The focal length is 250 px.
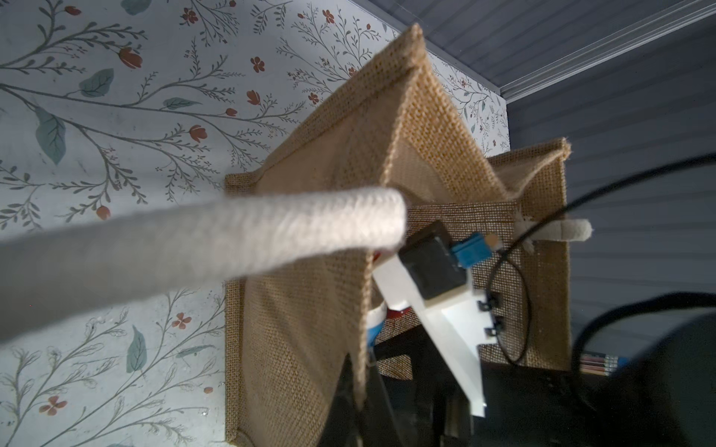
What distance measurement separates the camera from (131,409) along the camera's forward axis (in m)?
0.211

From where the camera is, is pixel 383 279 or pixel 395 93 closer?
pixel 395 93

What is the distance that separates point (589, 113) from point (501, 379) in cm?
75.5

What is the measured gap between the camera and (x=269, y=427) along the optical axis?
0.169 m

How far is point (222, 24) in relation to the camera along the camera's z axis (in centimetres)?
27.9

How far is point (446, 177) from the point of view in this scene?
0.441 feet

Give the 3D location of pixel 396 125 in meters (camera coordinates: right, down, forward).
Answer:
(0.012, -0.027, 0.074)

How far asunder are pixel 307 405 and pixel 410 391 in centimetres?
5.8

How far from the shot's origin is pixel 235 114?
27.9 centimetres

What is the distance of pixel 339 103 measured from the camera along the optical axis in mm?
104

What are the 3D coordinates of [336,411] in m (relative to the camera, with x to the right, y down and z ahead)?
(-0.005, 0.048, 0.067)

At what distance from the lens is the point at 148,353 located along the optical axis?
0.220 m

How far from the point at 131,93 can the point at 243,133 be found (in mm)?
96

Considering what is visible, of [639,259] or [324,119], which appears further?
[639,259]

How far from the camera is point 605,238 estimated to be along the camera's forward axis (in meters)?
0.592

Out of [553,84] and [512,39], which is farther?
[553,84]

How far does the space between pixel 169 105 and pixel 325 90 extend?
192 mm
